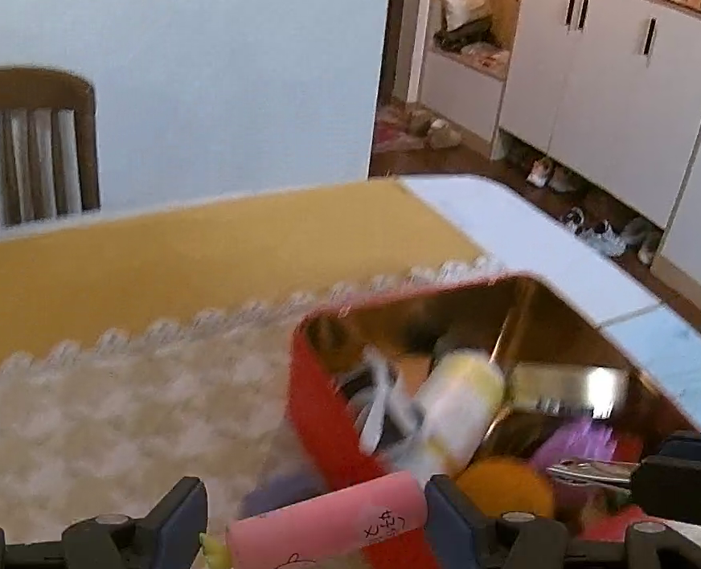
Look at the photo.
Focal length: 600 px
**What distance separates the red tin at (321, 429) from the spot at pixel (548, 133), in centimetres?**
about 244.9 cm

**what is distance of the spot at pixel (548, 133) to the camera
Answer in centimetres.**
about 246.7 cm

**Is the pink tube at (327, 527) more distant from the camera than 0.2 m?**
no

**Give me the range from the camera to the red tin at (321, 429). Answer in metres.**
about 0.304 m

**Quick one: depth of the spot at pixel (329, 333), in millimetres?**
about 344 mm

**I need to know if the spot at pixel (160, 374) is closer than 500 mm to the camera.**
yes

